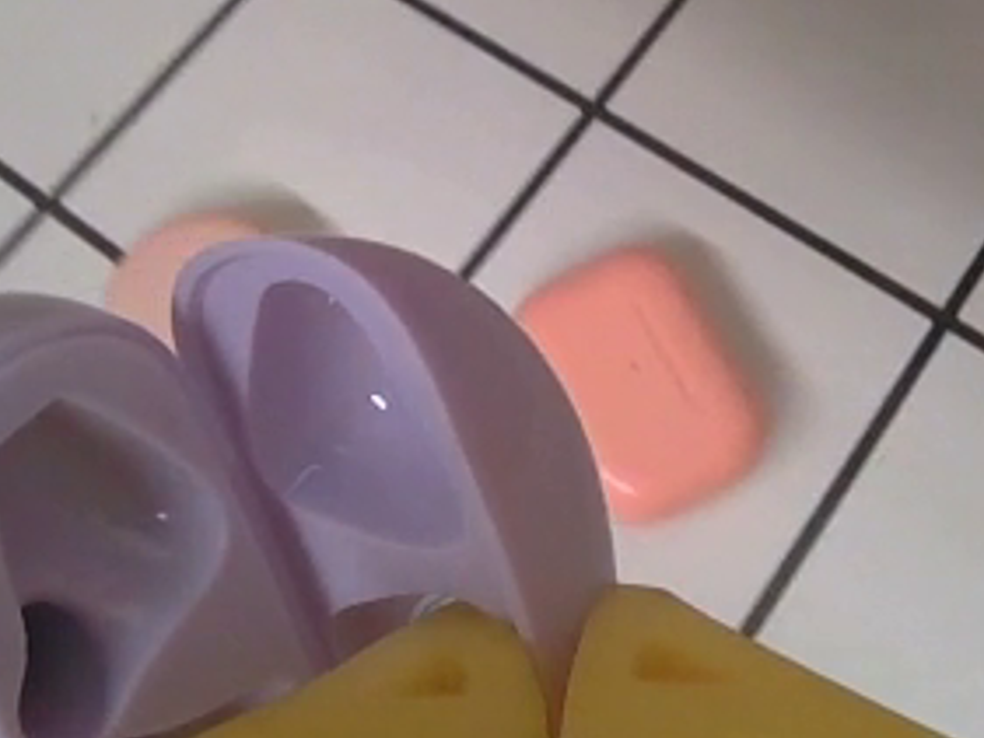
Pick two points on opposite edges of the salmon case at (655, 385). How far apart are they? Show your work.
Physical size ≈ 5.9 cm
Edges: (591, 256), (712, 497)
Apparent size = sqrt((712 - 591)^2 + (497 - 256)^2) = 270 px
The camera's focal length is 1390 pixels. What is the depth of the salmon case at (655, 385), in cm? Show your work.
Depth = focal length * physical size / apparent size = 1390 * 5.9 / 270 = 30.4 cm
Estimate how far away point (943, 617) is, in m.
0.294
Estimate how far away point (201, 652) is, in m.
0.083
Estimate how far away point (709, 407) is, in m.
0.296
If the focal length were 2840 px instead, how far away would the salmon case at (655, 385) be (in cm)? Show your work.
Depth = focal length * physical size / apparent size = 2840 * 5.9 / 270 = 62.1 cm
